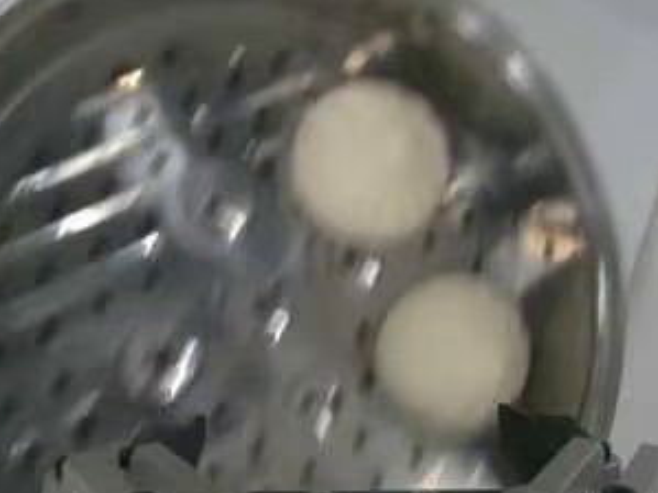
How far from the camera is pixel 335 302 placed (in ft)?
1.156

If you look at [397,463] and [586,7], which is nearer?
[397,463]

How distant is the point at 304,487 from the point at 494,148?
187 millimetres

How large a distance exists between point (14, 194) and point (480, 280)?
22.1 cm

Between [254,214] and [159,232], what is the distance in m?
0.045

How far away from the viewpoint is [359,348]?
0.353 meters

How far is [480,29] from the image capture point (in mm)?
314

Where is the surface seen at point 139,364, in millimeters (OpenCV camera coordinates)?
(-84, 52, 322)

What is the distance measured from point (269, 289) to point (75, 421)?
104 mm

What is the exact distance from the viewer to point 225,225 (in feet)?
1.116

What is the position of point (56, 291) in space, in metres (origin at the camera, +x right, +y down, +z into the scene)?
(-0.118, 0.020, 0.312)

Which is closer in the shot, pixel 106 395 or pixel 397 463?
pixel 106 395

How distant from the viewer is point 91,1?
11.24 inches

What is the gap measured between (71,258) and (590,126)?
0.436m

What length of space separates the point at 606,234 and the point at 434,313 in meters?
0.085

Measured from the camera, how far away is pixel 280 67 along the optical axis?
14.05 inches

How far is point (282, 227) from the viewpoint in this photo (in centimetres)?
34.9

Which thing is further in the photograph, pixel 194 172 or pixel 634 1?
pixel 634 1

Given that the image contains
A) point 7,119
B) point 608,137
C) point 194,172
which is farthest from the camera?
point 608,137

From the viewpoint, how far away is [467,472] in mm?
356

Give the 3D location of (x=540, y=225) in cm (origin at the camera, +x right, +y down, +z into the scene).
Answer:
(10.1, -1.0, 35.0)

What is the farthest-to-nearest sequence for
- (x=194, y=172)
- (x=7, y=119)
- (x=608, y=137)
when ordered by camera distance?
(x=608, y=137), (x=194, y=172), (x=7, y=119)

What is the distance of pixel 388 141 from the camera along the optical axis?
0.324m
